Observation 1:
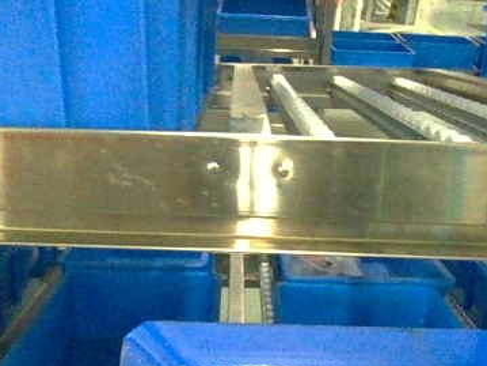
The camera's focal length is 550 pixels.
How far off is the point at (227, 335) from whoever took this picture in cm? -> 6.7 cm
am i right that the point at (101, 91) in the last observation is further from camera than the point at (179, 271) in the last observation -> No
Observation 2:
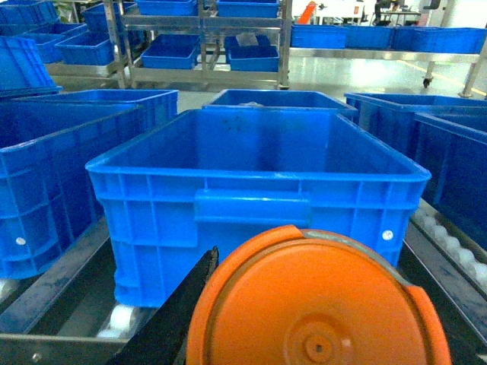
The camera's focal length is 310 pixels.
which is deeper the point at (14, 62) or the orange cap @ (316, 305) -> The point at (14, 62)
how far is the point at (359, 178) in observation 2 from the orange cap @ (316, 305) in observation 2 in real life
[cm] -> 22.2 cm
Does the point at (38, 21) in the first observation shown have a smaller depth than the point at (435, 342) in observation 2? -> No
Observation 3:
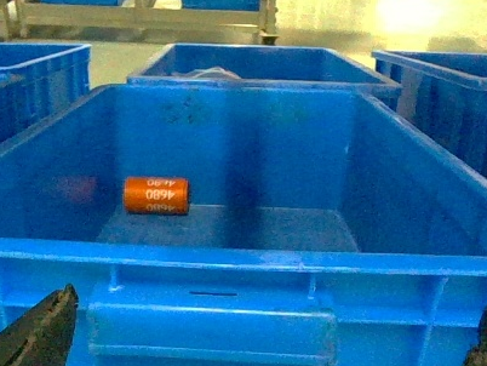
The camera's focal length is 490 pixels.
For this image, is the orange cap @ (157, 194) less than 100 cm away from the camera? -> Yes
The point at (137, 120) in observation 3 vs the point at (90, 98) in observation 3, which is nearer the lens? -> The point at (90, 98) in observation 3
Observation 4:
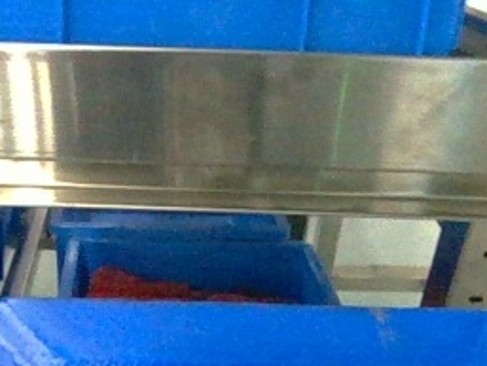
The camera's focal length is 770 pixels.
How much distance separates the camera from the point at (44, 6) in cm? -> 41.5 cm
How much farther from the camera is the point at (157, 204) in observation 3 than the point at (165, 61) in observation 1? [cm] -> 16.7 cm
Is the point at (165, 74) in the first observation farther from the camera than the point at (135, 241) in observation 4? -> No
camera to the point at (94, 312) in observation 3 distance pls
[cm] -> 19.9 cm
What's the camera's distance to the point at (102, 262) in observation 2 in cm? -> 40.9 cm
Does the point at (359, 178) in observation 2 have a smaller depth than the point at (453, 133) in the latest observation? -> Yes
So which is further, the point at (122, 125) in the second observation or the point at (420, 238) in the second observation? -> The point at (122, 125) in the second observation
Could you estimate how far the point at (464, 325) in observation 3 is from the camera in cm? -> 21.2 cm
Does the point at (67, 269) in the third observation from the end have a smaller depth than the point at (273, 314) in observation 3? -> No
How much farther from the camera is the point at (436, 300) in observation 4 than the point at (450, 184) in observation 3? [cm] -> 39.5 cm
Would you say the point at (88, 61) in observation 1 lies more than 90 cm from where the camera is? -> No
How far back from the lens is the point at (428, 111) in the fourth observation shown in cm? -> 45.8 cm
